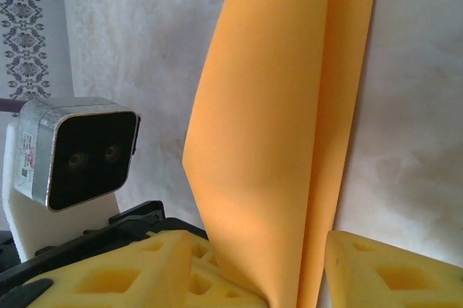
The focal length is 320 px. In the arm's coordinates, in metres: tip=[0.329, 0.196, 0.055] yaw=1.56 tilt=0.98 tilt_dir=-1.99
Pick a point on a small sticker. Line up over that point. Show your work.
Small sticker: pixel (26, 158)
Where the gripper would land: (351, 213)
Error right in the picture ≈ -0.085 m
Error up in the picture ≈ 0.019 m
Picture right, in the arm's axes = (cos(yaw), sin(yaw)) = (cos(1.56), sin(1.56)) = (0.011, 1.000)
Picture up, in the arm's axes = (-sin(yaw), cos(yaw)) = (-1.000, 0.011)
Move = error right × picture right + error up × picture up = -0.085 × (0.011, 1.000) + 0.019 × (-1.000, 0.011) = (-0.020, -0.085) m
New position = tip + move = (0.329, 0.196) + (-0.020, -0.085) = (0.309, 0.111) m
Length of the move = √((-0.020)² + (-0.085)²) = 0.087 m
Lined up already (within 0.02 m)? 0.087 ≥ 0.02, so no
